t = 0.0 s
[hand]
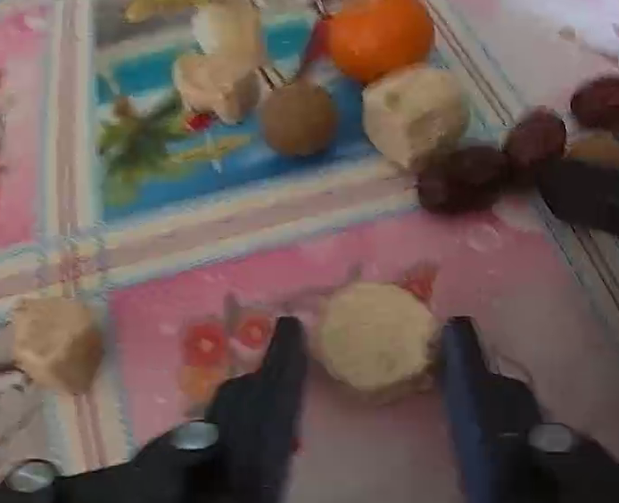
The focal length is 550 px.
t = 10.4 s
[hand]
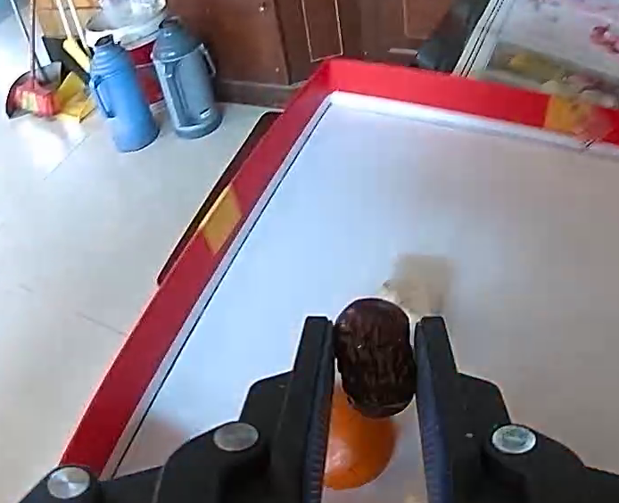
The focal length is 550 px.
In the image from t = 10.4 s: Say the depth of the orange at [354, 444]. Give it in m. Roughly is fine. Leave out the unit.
0.15
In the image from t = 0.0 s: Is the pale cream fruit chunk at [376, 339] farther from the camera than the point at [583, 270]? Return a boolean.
false
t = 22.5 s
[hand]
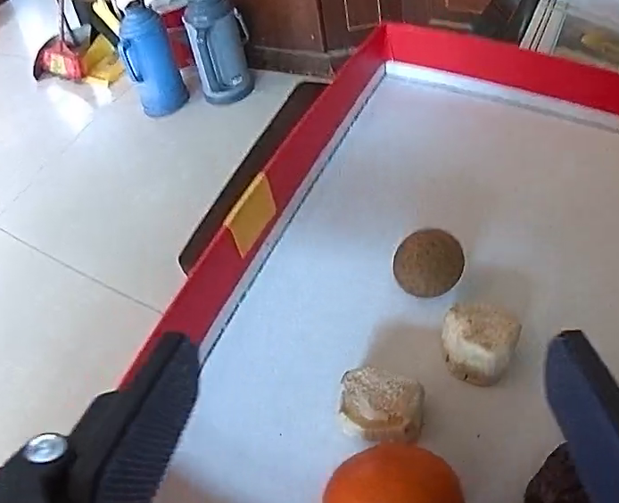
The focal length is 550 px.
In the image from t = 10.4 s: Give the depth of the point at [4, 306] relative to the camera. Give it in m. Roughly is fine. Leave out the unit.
1.29
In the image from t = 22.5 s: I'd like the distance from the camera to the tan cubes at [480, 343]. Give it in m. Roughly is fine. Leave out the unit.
0.15
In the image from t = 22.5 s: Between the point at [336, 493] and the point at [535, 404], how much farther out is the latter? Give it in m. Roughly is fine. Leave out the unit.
0.03
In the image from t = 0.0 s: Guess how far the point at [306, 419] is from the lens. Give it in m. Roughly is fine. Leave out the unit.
0.13
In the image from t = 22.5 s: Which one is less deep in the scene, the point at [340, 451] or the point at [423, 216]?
point at [340, 451]
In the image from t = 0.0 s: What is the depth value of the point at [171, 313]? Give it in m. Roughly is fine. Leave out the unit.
0.14
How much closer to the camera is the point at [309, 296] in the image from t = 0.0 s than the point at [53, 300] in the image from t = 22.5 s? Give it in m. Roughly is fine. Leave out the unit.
1.08
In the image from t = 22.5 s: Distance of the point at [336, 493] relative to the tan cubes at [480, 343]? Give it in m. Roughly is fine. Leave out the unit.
0.06
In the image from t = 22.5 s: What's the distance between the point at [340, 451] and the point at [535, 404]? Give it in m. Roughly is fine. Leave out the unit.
0.06
